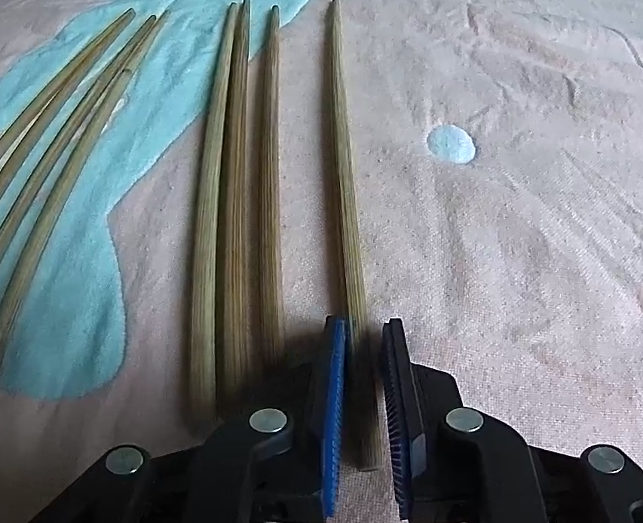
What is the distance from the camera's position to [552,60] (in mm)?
194

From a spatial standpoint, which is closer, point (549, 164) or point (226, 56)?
point (549, 164)

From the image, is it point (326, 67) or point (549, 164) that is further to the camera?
point (326, 67)

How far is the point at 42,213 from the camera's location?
166 mm

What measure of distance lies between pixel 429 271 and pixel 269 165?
0.226ft

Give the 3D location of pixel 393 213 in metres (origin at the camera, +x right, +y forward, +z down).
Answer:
(0.024, 0.154, -0.016)

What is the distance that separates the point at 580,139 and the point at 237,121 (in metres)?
0.14

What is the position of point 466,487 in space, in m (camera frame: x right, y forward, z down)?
(0.024, 0.069, 0.039)

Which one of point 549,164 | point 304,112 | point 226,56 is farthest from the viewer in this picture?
point 226,56

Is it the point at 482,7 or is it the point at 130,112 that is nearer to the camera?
the point at 130,112

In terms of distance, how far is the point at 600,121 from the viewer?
0.555 feet

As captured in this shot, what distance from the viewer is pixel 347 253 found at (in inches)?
5.71

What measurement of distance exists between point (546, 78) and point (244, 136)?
0.460 feet

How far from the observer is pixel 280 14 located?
23.4cm

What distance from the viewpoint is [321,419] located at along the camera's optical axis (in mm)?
85

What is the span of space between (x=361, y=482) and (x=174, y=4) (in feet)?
0.95

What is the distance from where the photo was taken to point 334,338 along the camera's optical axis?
0.11 meters

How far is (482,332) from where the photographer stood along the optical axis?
0.13m

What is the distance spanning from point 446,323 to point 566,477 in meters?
0.07

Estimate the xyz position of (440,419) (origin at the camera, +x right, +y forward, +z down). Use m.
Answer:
(0.022, 0.084, 0.031)

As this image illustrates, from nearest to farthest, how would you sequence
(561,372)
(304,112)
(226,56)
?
1. (561,372)
2. (304,112)
3. (226,56)

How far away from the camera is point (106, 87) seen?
215 mm

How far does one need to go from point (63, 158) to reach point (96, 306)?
0.288 feet
